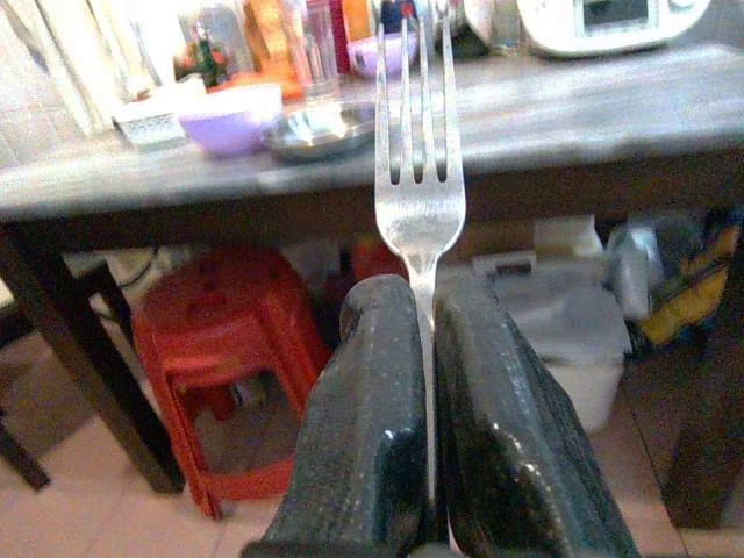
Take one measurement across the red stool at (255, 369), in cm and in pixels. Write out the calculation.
Actual span ≈ 30.7 cm
Opposite edges: (159, 405), (323, 345)
Apparent span = √((323 − 159)² + (405 − 345)²) = 175 px
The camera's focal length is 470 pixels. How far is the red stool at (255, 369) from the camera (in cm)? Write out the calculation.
Distance = focal length × actual span ÷ apparent span = 470 × 30.7 ÷ 175 = 82.5 cm
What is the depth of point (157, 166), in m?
0.641
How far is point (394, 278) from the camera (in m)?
0.098
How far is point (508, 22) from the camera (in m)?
0.934
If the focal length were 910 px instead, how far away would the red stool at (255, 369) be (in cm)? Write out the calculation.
Distance = focal length × actual span ÷ apparent span = 910 × 30.7 ÷ 175 = 159.6 cm
